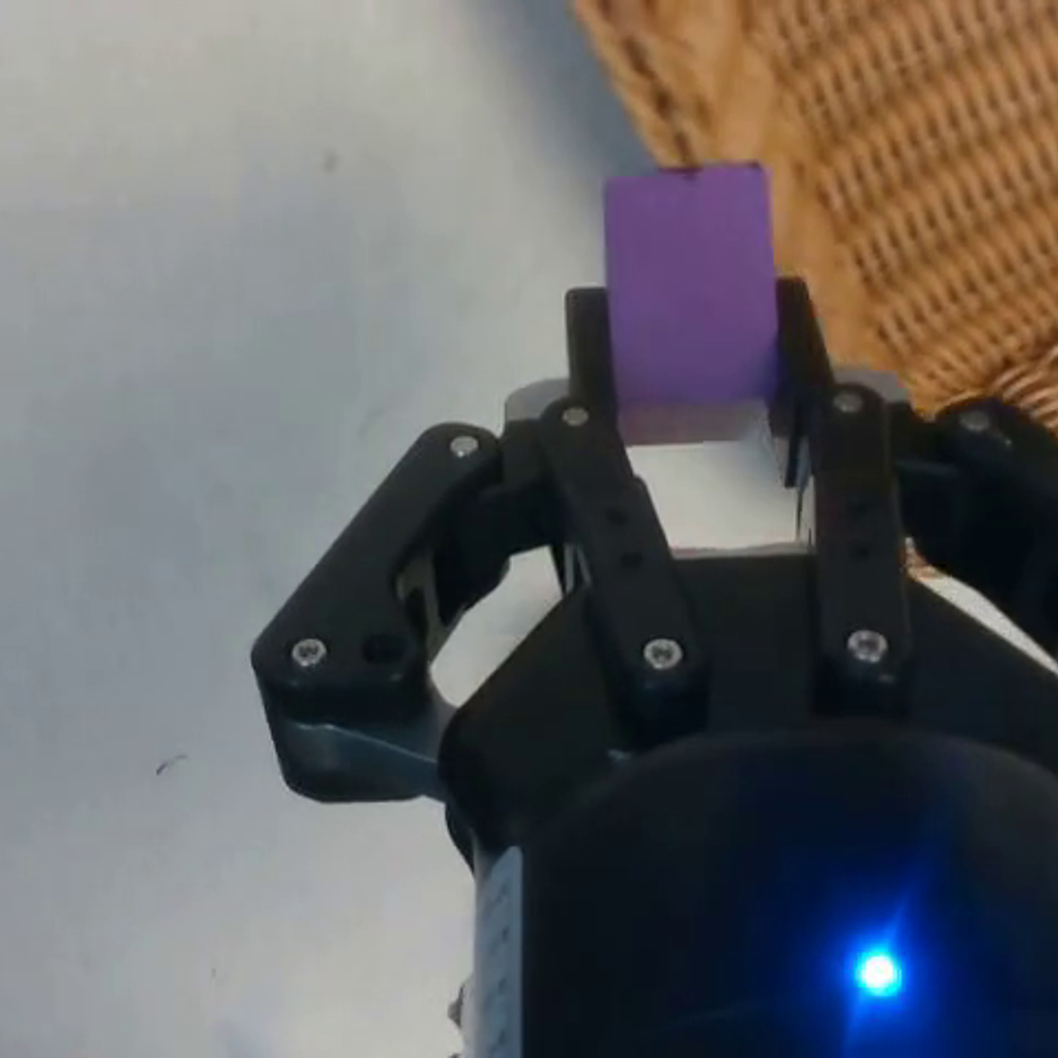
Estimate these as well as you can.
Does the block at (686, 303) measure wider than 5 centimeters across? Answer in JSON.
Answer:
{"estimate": false}
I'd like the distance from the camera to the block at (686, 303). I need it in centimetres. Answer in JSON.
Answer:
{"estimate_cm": 20.1}
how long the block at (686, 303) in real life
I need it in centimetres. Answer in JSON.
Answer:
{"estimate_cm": 4.0}
